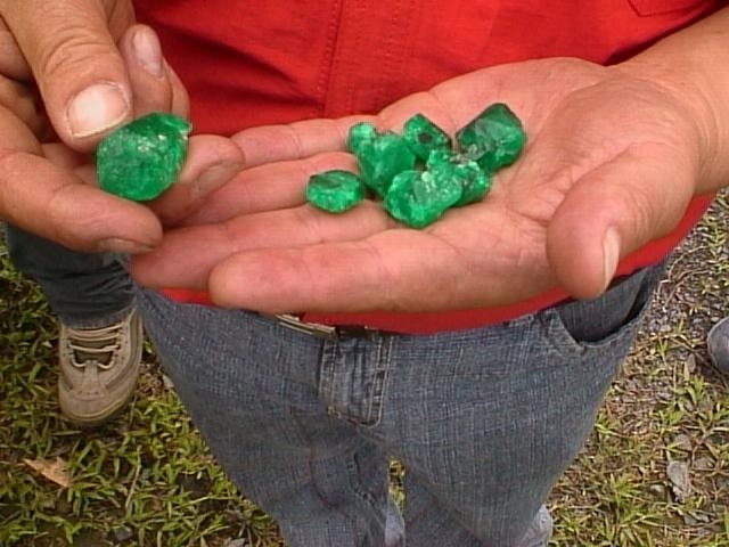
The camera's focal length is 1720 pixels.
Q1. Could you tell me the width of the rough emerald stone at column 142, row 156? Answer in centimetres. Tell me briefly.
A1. That'd be about 2.3 cm.

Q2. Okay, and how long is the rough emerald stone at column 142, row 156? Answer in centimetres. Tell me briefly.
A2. 3.2 cm, roughly.

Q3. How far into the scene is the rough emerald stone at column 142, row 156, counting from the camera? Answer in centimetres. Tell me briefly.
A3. The rough emerald stone at column 142, row 156 sits about 50.8 cm away.

